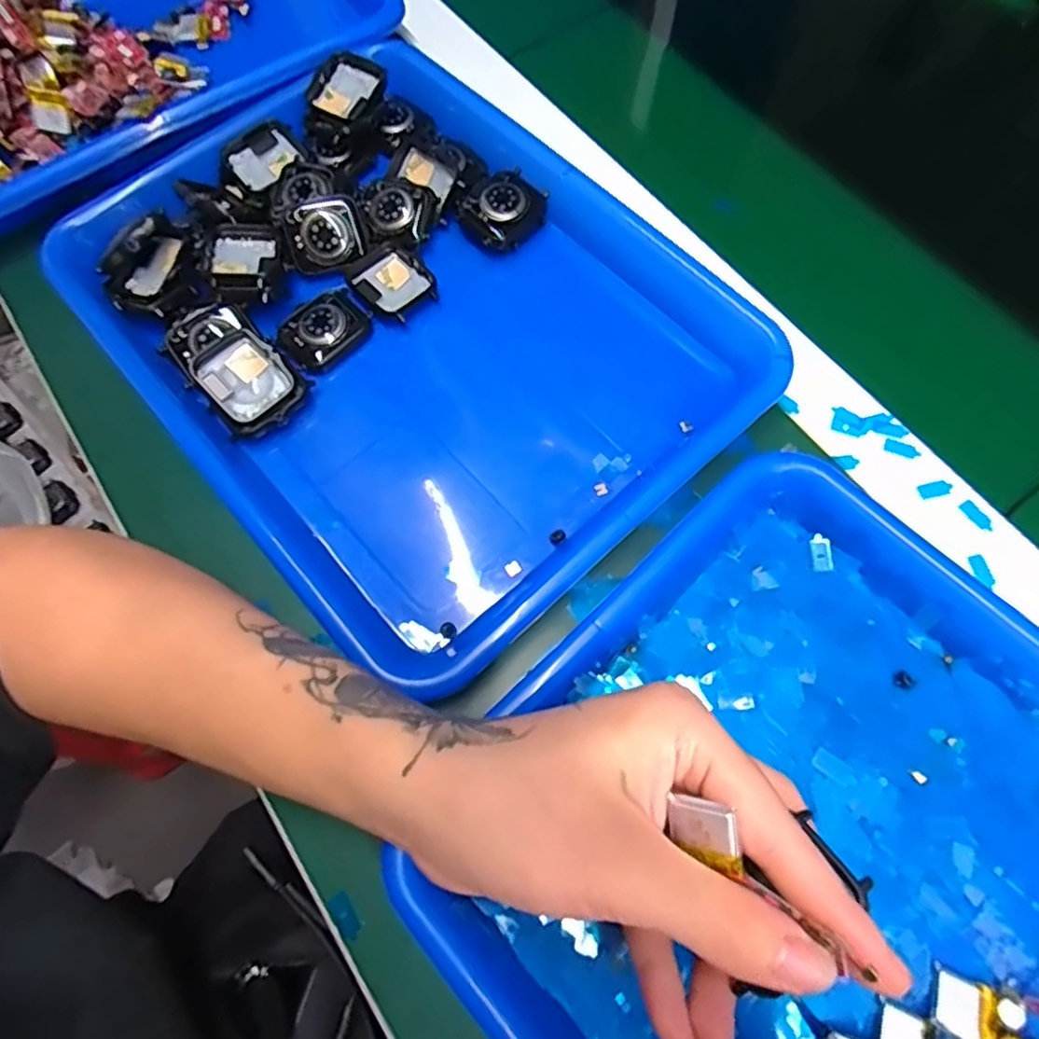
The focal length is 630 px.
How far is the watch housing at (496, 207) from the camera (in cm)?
34.9
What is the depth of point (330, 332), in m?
0.331
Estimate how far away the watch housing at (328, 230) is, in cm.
34.3
